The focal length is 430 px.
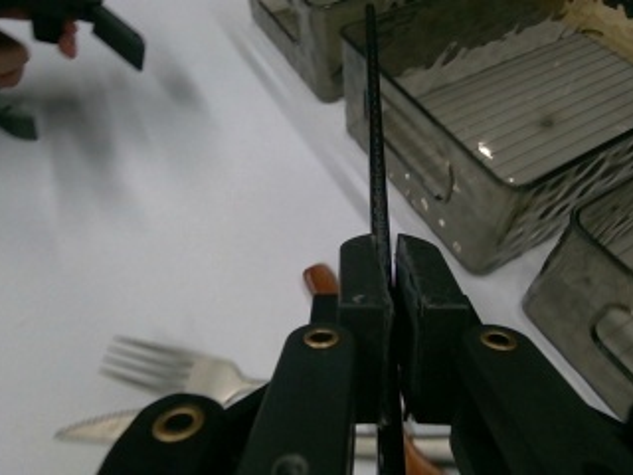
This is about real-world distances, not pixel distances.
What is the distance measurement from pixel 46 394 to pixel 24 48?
250mm

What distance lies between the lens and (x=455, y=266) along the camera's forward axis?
0.242 meters

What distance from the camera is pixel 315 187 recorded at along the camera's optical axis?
0.286 metres

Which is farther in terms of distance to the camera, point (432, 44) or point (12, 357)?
point (432, 44)

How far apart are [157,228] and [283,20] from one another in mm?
194

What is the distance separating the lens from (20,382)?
22.9cm

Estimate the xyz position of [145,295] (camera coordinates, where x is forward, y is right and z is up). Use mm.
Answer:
(252, -98, -34)

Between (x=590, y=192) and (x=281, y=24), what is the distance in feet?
0.841

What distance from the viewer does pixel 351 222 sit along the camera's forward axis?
266 millimetres

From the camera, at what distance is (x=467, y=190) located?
0.665 feet

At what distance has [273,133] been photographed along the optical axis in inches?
12.62

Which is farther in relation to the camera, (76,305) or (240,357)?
(76,305)

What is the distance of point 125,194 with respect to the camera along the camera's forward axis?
301 millimetres

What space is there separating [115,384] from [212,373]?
5.0 centimetres

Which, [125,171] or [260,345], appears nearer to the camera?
[260,345]

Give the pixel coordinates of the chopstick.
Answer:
(376, 127)

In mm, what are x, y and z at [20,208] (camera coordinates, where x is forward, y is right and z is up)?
(302, -201, 20)

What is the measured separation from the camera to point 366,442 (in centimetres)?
19.0
